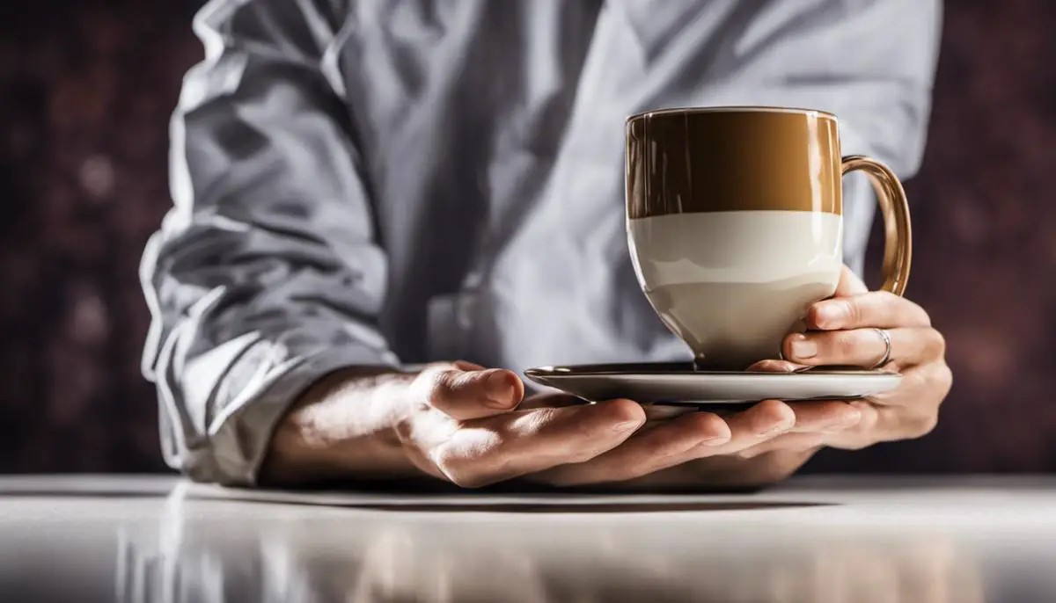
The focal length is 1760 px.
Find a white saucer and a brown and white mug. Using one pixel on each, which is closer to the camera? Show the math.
White saucer: pixel (708, 385), depth ≈ 65.3 cm
Brown and white mug: pixel (744, 222), depth ≈ 73.5 cm
Comparison: 65.3 < 73.5
Closer: white saucer
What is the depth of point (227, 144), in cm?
104.3
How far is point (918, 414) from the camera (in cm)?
86.9
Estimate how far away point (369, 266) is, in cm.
106.9
